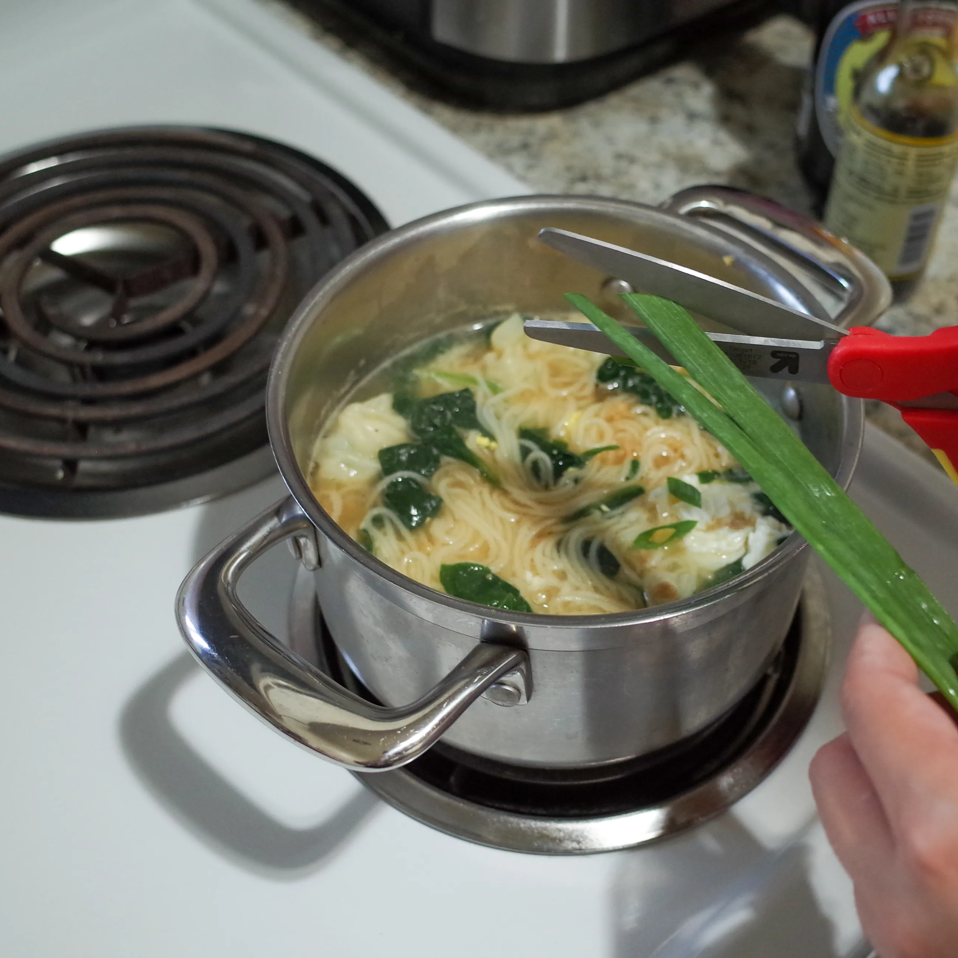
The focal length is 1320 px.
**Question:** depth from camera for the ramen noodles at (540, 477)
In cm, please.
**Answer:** 52.8 cm.

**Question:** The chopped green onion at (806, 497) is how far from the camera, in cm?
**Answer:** 35.2 cm.

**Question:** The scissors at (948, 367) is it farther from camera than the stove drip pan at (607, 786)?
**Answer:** No.

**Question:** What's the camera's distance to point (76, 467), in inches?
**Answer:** 19.6 in.

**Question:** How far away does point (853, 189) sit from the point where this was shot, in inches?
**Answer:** 22.5 in.

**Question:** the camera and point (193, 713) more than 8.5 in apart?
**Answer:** Yes.

